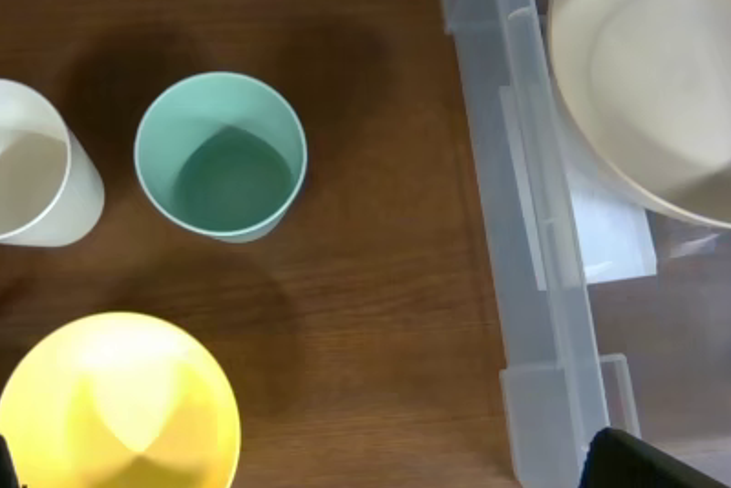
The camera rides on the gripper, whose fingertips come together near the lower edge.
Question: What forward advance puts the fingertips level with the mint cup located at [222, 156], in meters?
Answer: To be level with the mint cup located at [222, 156], the gripper must still advance 0.270 meters.

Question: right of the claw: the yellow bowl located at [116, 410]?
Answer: Nope.

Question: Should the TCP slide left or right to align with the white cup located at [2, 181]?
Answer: Aligning the TCP with the white cup located at [2, 181] requires a shift to the left.

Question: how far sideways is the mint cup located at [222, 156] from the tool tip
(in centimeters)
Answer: The lateral move that lines the hand up with the mint cup located at [222, 156] is 5.0 centimeters left.

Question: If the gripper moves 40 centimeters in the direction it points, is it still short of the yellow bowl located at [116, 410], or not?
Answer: Nope.

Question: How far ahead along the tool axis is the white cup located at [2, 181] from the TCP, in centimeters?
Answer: Depth-wise, along the approach, the white cup located at [2, 181] lies in front of the fingers by 24.5 centimeters.

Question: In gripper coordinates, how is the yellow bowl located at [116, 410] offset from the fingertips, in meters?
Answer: The fingertips will meet the yellow bowl located at [116, 410] after a gripper-frame move of 0.107 meters left, 0.151 meters down and 0.188 meters forward.

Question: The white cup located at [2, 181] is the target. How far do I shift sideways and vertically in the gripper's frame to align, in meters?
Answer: To center the white cup located at [2, 181] on the tool axis, the gripper moves 0.171 meters left and 0.037 meters down.

